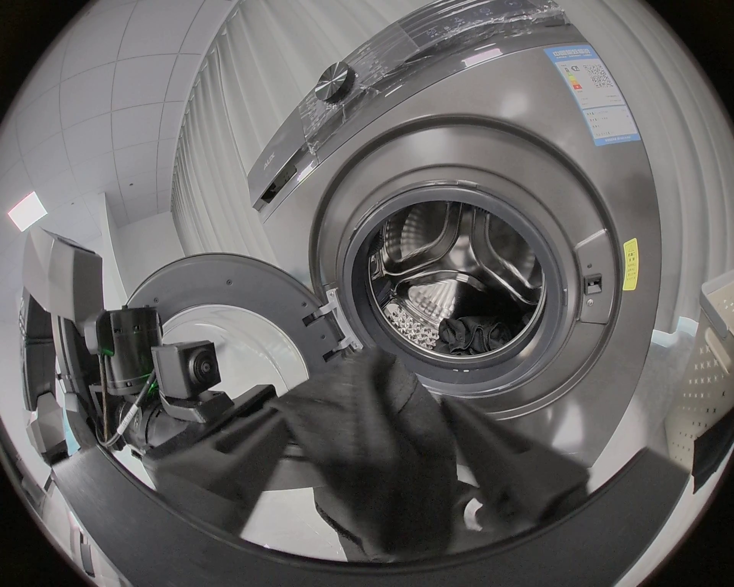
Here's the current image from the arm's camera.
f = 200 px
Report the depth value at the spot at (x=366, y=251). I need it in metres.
approximately 0.320 metres
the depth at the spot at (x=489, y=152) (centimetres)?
approximately 15.5 centimetres
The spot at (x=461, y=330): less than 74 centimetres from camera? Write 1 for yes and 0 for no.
1
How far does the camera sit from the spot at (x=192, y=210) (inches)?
approximately 70.3 inches
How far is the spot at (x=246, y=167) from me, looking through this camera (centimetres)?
approximately 92.6 centimetres
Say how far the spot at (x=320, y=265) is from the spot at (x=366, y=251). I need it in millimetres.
approximately 91 millimetres
